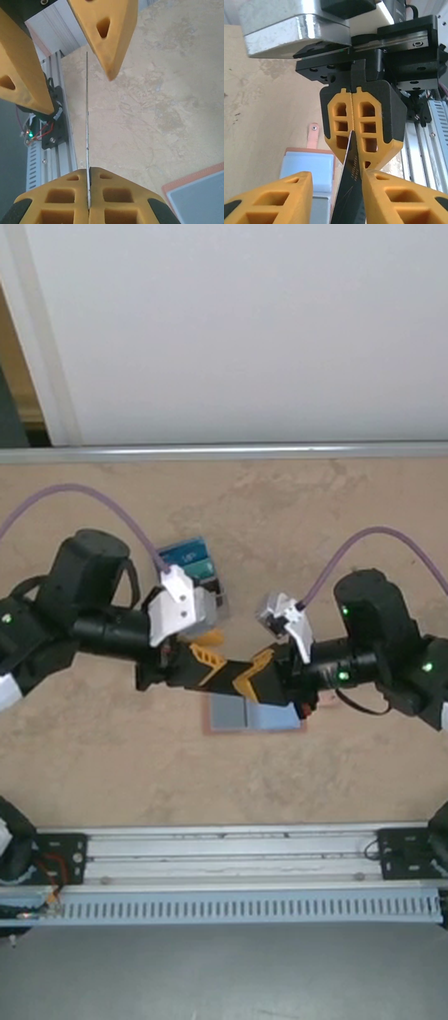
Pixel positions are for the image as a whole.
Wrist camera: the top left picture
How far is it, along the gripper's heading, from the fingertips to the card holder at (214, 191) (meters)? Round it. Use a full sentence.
Only counting the approach direction, the card holder at (214, 191) is forward of the fingertip plane by 0.10m.

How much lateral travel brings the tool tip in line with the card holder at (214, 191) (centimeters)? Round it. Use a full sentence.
Measured sideways from the fingers, the position of the card holder at (214, 191) is 16cm right.

